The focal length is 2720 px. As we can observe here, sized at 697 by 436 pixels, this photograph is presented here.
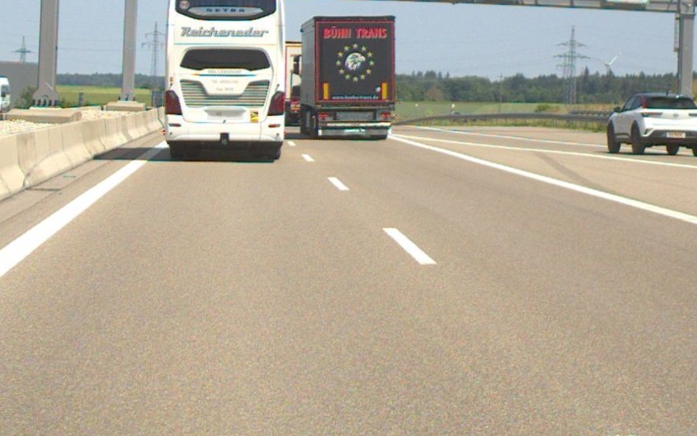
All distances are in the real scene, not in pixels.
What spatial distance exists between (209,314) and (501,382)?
455cm

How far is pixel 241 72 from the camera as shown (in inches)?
2197

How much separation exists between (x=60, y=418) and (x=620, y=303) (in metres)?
8.10

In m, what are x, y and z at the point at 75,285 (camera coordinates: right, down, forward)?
(-2.14, 0.53, 21.24)

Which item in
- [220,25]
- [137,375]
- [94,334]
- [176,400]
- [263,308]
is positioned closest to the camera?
[176,400]

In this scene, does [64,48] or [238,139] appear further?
[64,48]

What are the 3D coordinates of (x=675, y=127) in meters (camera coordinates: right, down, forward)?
(7.95, -2.19, 66.56)

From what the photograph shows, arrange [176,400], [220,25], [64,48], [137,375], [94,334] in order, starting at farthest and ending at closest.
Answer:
[64,48] > [220,25] > [94,334] > [137,375] > [176,400]

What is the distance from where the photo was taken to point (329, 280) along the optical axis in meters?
22.2

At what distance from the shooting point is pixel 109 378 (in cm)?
1456

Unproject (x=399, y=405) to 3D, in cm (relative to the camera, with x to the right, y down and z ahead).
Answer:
(25, 92, 1353)

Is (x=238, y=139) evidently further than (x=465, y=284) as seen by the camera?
Yes

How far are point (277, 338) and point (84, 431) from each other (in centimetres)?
487

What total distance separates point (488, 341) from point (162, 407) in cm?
415

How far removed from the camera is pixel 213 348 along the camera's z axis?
53.6 ft

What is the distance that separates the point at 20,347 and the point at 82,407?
3164mm

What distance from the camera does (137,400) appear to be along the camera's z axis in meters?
13.6

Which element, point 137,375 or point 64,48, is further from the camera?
point 64,48

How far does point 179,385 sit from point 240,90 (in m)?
41.7

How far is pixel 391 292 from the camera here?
2085 cm

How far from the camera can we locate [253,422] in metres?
12.8

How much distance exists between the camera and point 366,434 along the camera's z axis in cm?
1226

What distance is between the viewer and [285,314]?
19.0 meters
